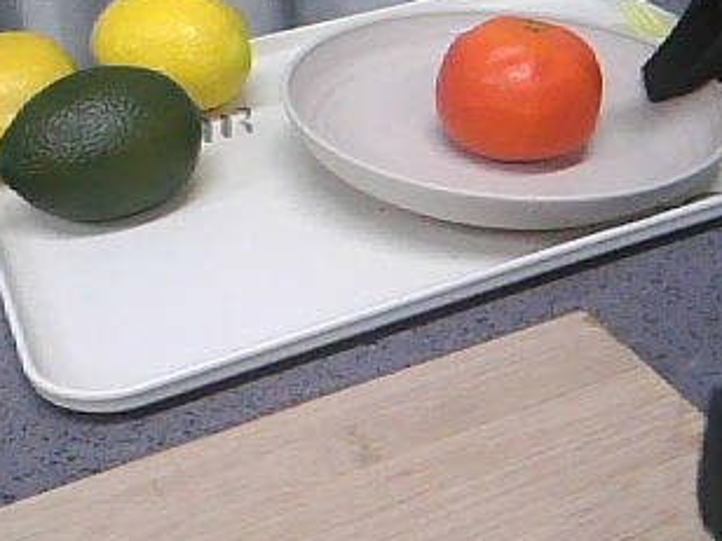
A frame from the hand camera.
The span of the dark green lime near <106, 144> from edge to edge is 81 mm.
